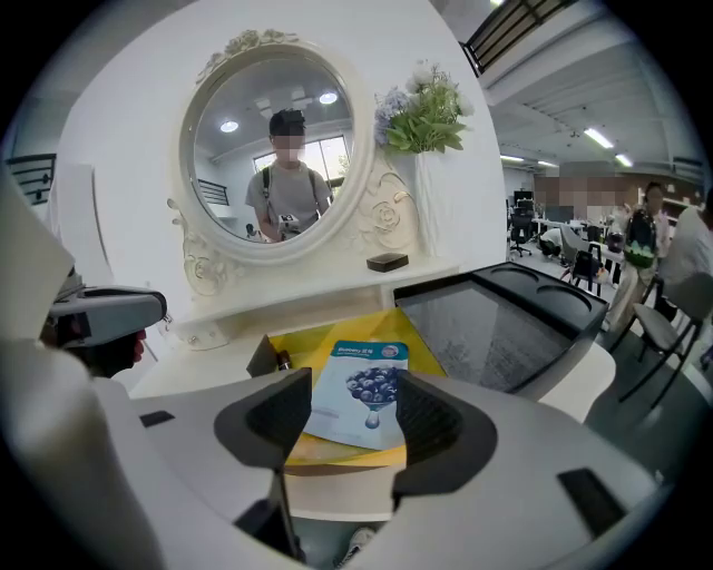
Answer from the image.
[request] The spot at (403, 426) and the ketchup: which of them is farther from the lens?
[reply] Can't see any ketchup.
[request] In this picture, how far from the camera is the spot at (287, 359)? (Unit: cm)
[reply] 24.4
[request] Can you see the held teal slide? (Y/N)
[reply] N.
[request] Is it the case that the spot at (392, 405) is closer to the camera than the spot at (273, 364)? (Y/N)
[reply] Y.
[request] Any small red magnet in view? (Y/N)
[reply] N.
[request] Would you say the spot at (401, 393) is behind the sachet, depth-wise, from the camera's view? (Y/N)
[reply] N.
